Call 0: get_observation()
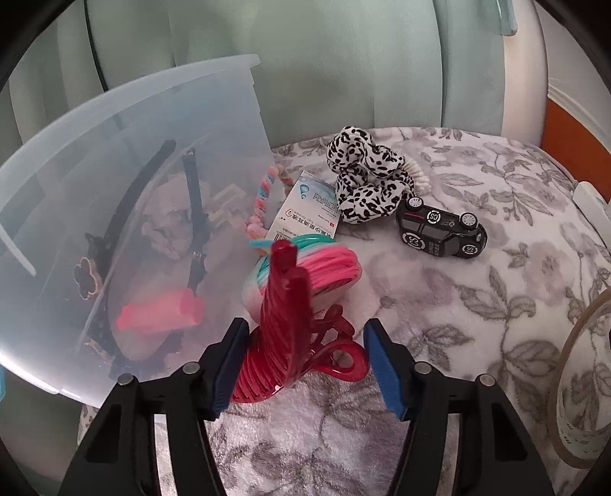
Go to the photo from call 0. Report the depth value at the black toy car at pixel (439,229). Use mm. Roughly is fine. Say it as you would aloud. one hundred thirty-nine millimetres
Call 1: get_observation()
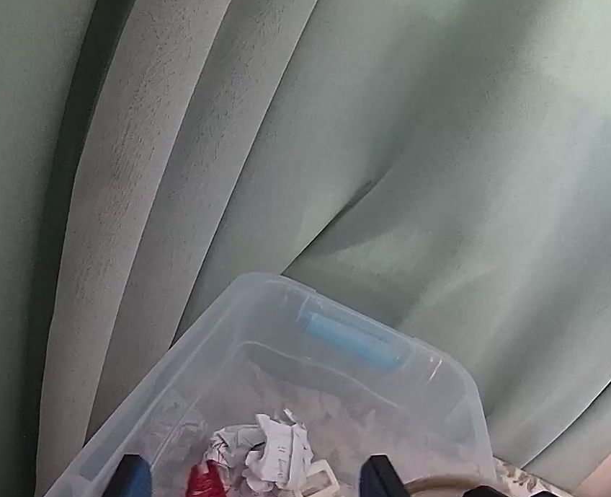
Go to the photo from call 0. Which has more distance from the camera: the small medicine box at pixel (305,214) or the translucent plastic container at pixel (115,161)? the small medicine box
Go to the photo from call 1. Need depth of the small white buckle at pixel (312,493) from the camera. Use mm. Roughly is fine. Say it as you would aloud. three hundred thirty-six millimetres
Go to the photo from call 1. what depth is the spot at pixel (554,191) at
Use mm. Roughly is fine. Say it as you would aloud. three hundred sixty-four millimetres
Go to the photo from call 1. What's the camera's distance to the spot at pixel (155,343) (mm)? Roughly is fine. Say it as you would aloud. three hundred forty-three millimetres
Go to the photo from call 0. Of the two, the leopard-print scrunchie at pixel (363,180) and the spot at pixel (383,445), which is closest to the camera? the spot at pixel (383,445)
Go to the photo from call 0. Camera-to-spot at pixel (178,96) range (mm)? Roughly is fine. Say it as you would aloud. eighty-three millimetres
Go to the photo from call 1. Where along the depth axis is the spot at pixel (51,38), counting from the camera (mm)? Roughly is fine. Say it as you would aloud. one hundred ninety-three millimetres
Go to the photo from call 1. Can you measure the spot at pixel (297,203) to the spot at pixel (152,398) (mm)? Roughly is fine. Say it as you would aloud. two hundred thirty-one millimetres
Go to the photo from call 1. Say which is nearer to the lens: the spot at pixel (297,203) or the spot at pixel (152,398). the spot at pixel (152,398)
